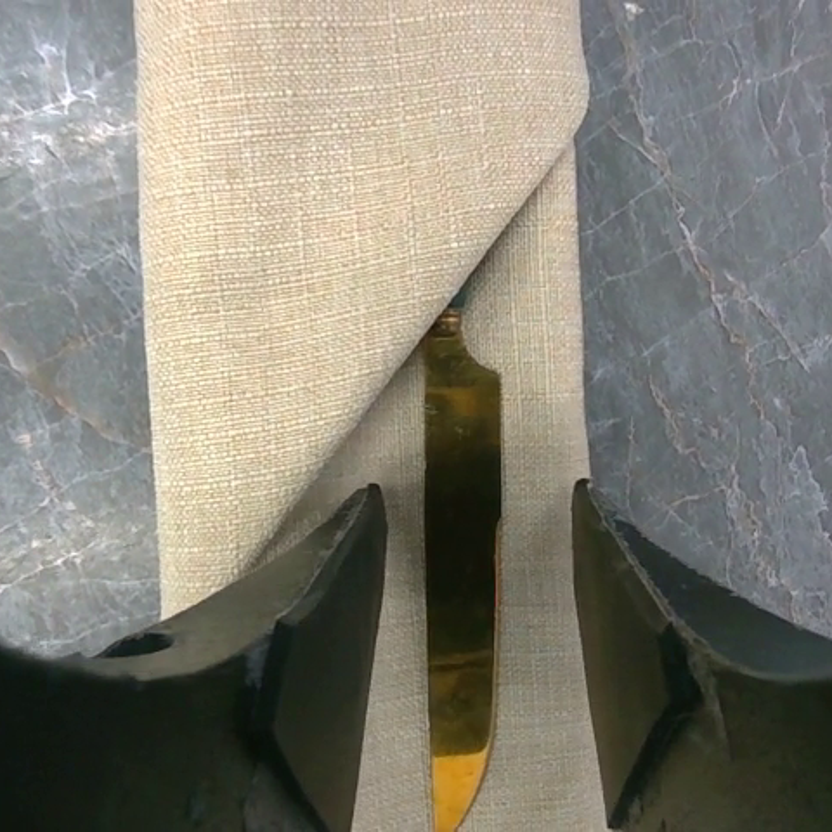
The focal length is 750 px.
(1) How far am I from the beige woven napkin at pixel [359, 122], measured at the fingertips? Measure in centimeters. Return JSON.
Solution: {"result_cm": 7.5}
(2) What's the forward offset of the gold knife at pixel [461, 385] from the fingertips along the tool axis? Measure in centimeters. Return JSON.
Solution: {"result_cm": 1.9}
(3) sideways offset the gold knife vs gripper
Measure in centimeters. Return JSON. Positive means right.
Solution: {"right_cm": -0.3}
